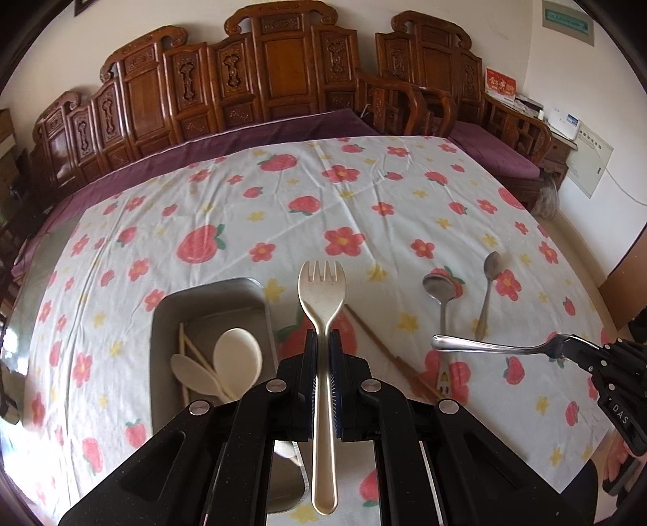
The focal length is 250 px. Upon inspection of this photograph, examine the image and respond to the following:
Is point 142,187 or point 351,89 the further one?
point 351,89

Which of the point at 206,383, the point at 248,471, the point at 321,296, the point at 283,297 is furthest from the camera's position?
the point at 283,297

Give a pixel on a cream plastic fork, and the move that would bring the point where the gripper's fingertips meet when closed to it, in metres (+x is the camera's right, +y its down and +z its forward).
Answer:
(321,291), offset (-0.001, -0.026, 0.013)

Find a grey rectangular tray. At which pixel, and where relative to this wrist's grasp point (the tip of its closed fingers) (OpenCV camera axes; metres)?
[210,299], offset (-0.118, -0.010, 0.111)

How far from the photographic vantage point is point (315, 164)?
0.465m

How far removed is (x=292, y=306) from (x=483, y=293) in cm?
24.2

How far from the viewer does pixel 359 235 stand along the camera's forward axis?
338 millimetres

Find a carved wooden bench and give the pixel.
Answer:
(282, 69)

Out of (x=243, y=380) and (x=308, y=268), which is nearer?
(x=308, y=268)

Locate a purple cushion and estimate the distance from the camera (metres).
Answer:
[497,149], 0.802 metres

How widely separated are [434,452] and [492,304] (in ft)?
0.911

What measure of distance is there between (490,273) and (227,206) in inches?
16.58

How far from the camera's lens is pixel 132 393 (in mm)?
201

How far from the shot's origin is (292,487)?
159mm

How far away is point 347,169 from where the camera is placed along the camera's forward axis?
17.68 inches

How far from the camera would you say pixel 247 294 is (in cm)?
24.6

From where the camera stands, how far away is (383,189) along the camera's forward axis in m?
0.408

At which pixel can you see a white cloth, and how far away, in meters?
(364,194), 0.398 meters

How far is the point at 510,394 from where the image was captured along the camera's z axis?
19.4 centimetres

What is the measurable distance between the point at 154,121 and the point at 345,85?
948mm

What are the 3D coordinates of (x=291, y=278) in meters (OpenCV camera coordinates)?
(-0.038, 0.004, 0.296)

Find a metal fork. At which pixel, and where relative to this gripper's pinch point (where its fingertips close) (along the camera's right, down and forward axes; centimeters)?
[485, 346], offset (18.6, 4.6, 10.3)

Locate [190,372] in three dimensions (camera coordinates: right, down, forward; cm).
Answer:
(-13.1, 9.5, 20.7)
